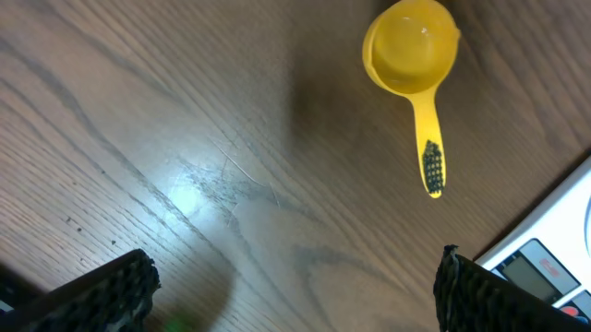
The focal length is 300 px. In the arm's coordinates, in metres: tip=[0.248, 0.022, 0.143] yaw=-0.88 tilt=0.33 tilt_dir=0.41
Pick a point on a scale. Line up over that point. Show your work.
Scale: at (540, 257)
Going straight down, the gripper lands at: (279, 181)
Error right in the image ≈ 0.220 m
Error up in the image ≈ -0.064 m
Image right, in the arm's axes = (cos(yaw), sin(yaw)) = (cos(-0.88), sin(-0.88)) = (0.637, -0.771)
Image up, in the arm's axes = (-sin(yaw), cos(yaw)) = (0.771, 0.637)
Move = error right * image right + error up * image up = 0.220 * (0.637, -0.771) + (-0.064) * (0.771, 0.637) = (0.091, -0.210) m
New position = tip + move = (0.248, 0.022) + (0.091, -0.210) = (0.339, -0.188) m
Distance to move = sqrt(0.091^2 + (-0.210)^2) = 0.229 m
Lined up before the move (within 0.02 m)? 0.229 >= 0.02, so no
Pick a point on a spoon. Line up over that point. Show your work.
Spoon: at (413, 33)
Going straight down, the gripper lands at: (279, 181)
Error right in the image ≈ 0.101 m
Error up in the image ≈ 0.115 m
Image right, in the arm's axes = (cos(yaw), sin(yaw)) = (cos(-0.88), sin(-0.88)) = (0.637, -0.771)
Image up, in the arm's axes = (-sin(yaw), cos(yaw)) = (0.771, 0.637)
Move = error right * image right + error up * image up = 0.101 * (0.637, -0.771) + 0.115 * (0.771, 0.637) = (0.153, -0.005) m
New position = tip + move = (0.248, 0.022) + (0.153, -0.005) = (0.401, 0.017) m
Distance to move = sqrt(0.153^2 + (-0.005)^2) = 0.153 m
Lined up before the move (within 0.02 m)? 0.153 >= 0.02, so no
